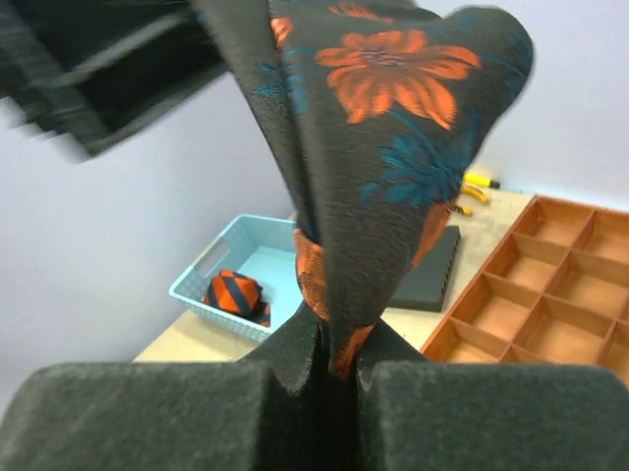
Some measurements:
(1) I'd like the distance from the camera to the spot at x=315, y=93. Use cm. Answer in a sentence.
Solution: The spot at x=315, y=93 is at a depth of 9.4 cm.
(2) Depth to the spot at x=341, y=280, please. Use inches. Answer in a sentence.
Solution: The spot at x=341, y=280 appears at a camera distance of 3.3 in.
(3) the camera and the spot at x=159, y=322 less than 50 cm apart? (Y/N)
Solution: N
